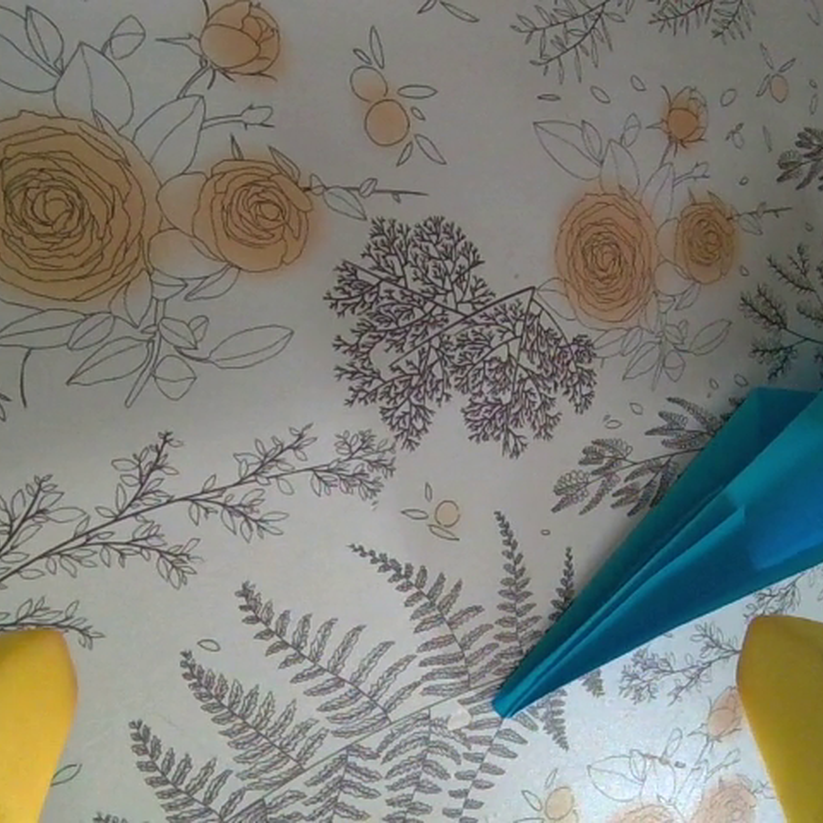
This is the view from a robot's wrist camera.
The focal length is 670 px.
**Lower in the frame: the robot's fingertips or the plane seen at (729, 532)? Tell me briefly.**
In the frame, the robot's fingertips appear lower than the plane seen at (729, 532).

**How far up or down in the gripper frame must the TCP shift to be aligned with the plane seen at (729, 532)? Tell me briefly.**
It's 5.6 cm down in the gripper's frame.

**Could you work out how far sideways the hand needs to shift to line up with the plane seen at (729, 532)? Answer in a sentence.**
Compared with the fingertips, the plane seen at (729, 532) sits off to the side by 10.7 cm right.

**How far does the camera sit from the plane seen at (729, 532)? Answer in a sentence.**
Relative to the camera, the plane seen at (729, 532) sits at a depth of 21.4 cm.

